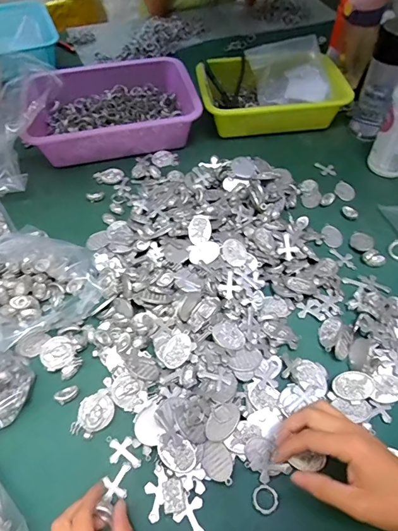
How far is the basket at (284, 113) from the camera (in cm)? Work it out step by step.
Edges: (202, 102), (351, 88)
True span ~ 28.6 cm
Apparent span = sqrt((351 - 202)**2 + (102 - 88)**2) = 150 px
Focal length ~ 370 px
Depth = focal length * true span / apparent span = 370 * 28.6 / 150 = 70.5 cm
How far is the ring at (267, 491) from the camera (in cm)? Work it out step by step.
Edges: (265, 484), (265, 515)
True span ~ 3.0 cm
Apparent span = 515 - 484 = 31 px
Depth = focal length * true span / apparent span = 370 * 3.0 / 31 = 35.8 cm
